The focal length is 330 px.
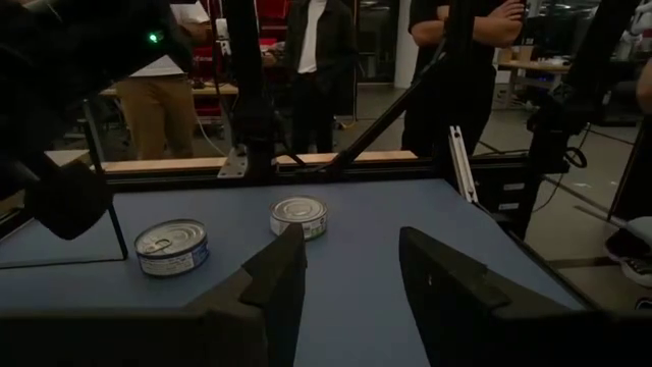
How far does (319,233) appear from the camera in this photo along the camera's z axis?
0.47 m

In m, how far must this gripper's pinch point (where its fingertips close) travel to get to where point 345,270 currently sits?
0.30

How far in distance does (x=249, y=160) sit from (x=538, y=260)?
0.49 metres

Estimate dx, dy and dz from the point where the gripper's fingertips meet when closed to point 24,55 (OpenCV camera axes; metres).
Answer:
(-0.181, -0.093, 0.075)

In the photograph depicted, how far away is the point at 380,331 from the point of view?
1.040ft

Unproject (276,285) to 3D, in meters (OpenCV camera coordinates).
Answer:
(-0.011, 0.020, 0.067)

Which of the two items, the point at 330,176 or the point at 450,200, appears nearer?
the point at 450,200

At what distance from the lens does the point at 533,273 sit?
395 millimetres

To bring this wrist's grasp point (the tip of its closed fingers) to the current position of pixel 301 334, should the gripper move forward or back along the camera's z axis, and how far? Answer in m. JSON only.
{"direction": "forward", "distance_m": 0.205}

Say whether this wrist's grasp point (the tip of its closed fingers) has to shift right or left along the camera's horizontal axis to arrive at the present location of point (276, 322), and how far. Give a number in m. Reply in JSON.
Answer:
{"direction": "left", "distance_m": 0.021}

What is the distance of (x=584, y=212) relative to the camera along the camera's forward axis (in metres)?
2.31

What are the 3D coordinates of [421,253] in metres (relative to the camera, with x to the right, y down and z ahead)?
(0.025, 0.018, 0.087)

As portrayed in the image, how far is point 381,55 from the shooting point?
4.75 meters

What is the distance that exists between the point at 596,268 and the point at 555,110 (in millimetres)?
1564

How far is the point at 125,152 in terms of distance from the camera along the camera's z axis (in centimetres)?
324.0

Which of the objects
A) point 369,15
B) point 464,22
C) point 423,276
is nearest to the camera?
point 423,276

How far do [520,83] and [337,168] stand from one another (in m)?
5.03

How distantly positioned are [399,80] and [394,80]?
7.5 centimetres

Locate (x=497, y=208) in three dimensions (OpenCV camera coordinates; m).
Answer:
(0.362, 0.048, 0.703)

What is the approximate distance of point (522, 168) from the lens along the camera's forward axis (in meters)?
0.68

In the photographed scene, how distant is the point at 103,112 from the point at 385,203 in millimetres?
3664

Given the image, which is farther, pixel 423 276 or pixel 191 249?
pixel 191 249

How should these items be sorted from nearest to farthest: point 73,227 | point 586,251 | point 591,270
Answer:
point 73,227
point 591,270
point 586,251

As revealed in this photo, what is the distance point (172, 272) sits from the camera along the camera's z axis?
38.7 centimetres

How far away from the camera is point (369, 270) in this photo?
0.40 metres

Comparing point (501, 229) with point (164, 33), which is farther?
point (501, 229)

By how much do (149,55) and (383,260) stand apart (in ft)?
1.09
